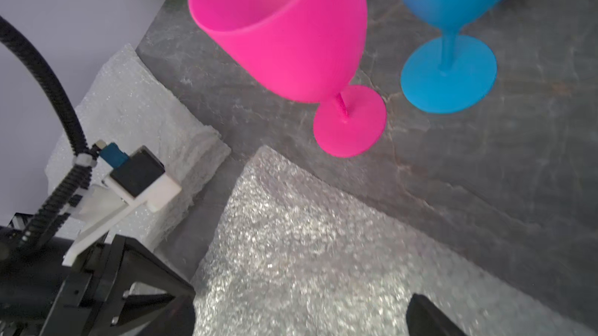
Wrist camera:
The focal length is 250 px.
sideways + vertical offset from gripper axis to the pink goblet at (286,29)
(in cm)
It's 0.6 cm to the left and 9.0 cm up in the gripper's frame.
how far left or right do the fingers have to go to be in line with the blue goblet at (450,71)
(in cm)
13.3 cm to the right or so.
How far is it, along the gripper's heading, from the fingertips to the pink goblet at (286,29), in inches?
Still 2.3 in.
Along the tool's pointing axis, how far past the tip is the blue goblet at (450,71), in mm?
That'd be 175 mm.
